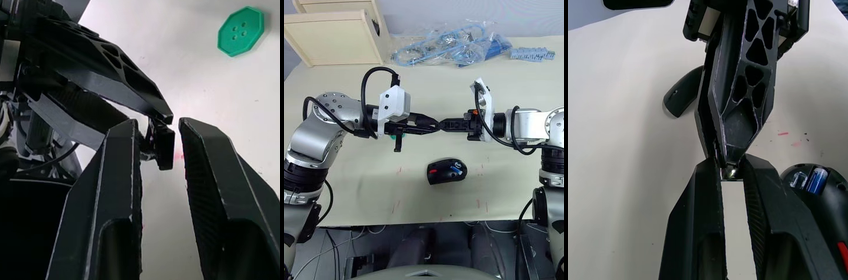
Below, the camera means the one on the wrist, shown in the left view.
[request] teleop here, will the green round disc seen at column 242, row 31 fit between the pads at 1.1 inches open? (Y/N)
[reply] N.
